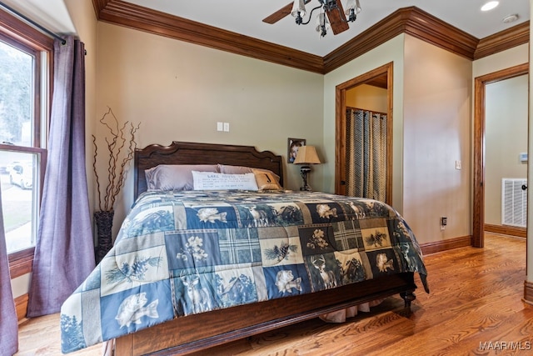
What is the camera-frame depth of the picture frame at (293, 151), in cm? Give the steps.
Edge pixels: (292, 137), (292, 163)
Actual span across the line of sight: about 38.1 cm
Apparent span = 163 - 137 = 26 px
Focal length: about 260 px
Distance from the camera = focal length * actual span / apparent span = 260 * 38.1 / 26 = 381.0 cm
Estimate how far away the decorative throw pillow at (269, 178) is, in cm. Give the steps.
Edge pixels: (251, 168), (282, 188)
Actual span across the line of sight: about 43.0 cm
Apparent span = sqrt((282 - 251)^2 + (188 - 168)^2) = 37 px
Distance from the camera = focal length * actual span / apparent span = 260 * 43.0 / 37 = 302.2 cm
